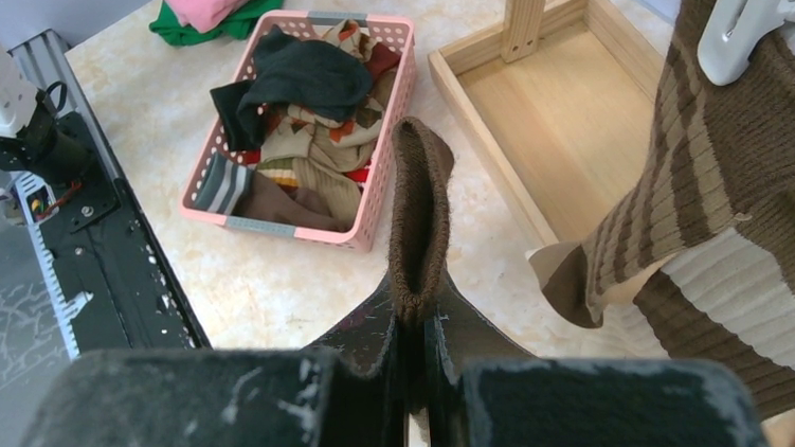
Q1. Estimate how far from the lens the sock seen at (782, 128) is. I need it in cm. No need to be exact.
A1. 11 cm

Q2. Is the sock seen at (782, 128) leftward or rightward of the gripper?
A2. right

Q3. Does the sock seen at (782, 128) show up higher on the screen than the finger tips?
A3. yes

